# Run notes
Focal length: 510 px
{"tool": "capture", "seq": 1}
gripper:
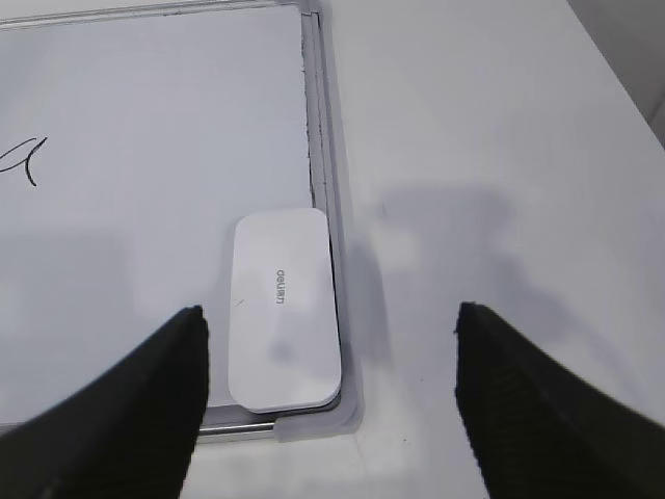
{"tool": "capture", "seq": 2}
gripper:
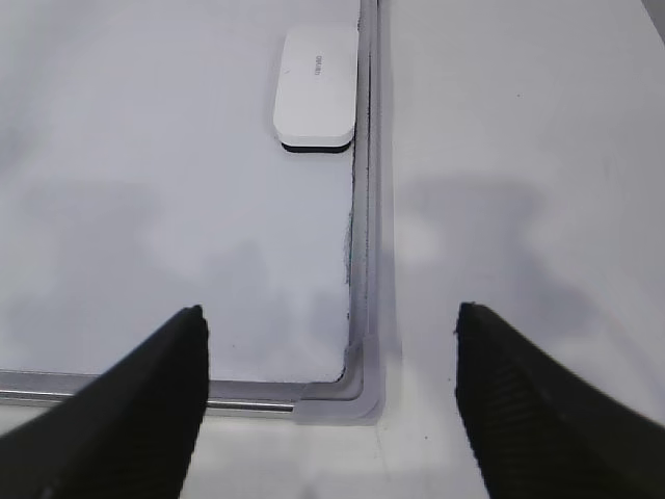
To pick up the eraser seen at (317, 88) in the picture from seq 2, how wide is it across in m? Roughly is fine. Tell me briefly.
roughly 0.07 m
